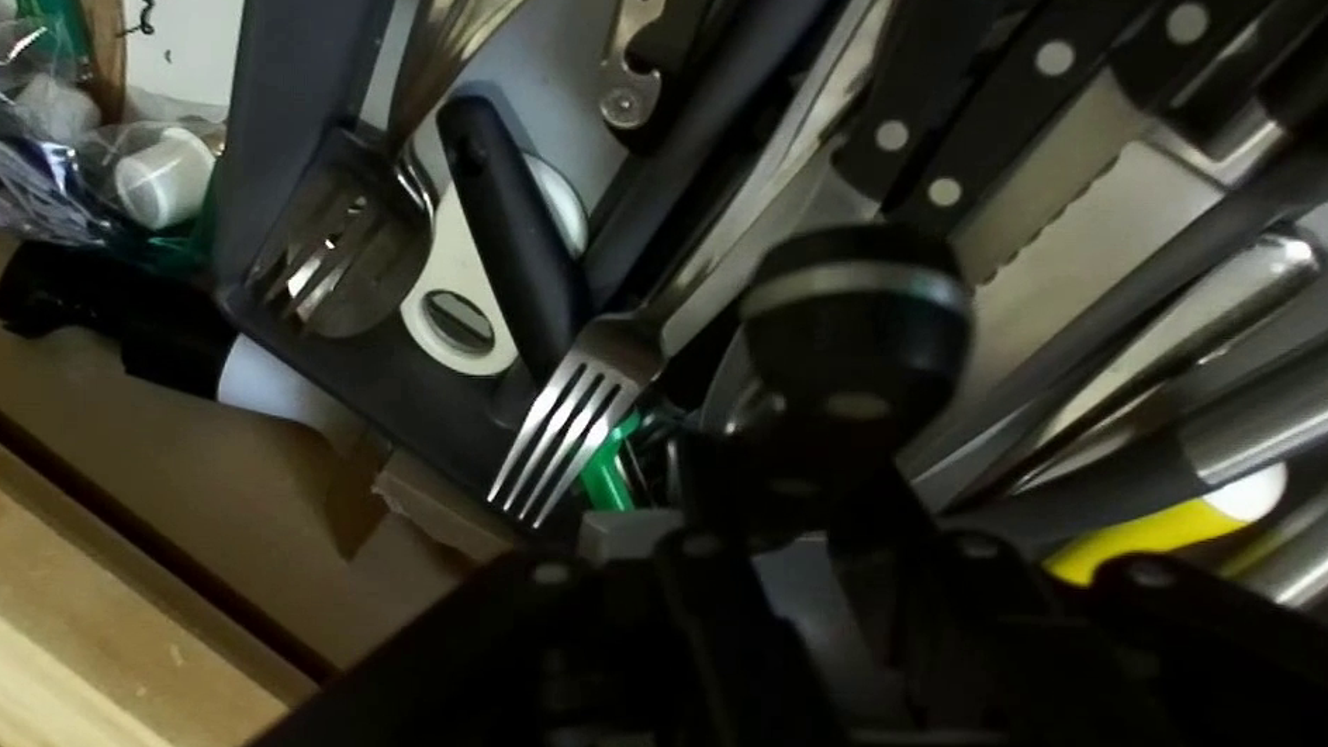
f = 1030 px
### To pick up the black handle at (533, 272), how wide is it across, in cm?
2.5 cm.

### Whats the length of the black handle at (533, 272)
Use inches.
3.2 in.

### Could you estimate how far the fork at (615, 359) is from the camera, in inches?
12.1 in.

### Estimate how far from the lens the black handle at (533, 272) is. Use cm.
31.0 cm.

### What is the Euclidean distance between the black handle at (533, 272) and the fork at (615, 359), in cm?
3.6 cm.

